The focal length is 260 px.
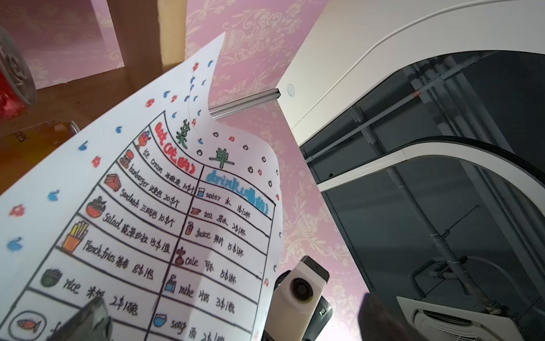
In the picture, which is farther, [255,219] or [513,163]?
[513,163]

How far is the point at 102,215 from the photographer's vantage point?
13.6cm

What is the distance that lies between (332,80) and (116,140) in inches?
92.89

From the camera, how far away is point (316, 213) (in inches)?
39.17

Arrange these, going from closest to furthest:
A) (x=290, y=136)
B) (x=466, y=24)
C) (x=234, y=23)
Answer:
(x=234, y=23)
(x=290, y=136)
(x=466, y=24)

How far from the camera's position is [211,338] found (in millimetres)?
153

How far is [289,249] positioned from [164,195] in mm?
796

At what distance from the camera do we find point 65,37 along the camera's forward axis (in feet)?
1.197

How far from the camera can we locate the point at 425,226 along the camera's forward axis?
2.439 meters

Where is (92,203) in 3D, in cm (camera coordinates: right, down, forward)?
(-9.9, 1.7, 13.2)

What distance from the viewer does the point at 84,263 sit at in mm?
125

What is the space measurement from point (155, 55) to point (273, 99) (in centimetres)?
89.3

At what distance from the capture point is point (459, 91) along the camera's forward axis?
6.191ft

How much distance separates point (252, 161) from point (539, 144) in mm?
2368

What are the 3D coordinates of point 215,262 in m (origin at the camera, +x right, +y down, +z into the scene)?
(-0.037, 0.054, 0.165)

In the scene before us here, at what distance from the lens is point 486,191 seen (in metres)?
1.965

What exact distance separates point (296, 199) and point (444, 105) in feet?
5.166

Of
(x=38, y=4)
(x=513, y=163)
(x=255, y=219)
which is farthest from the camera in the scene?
(x=513, y=163)

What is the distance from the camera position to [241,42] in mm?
635

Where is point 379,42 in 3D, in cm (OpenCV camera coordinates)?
(70.3, -81.2, 185.7)

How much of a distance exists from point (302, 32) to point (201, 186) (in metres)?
0.682

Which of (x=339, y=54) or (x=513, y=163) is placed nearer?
(x=513, y=163)

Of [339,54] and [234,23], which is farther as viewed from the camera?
[339,54]
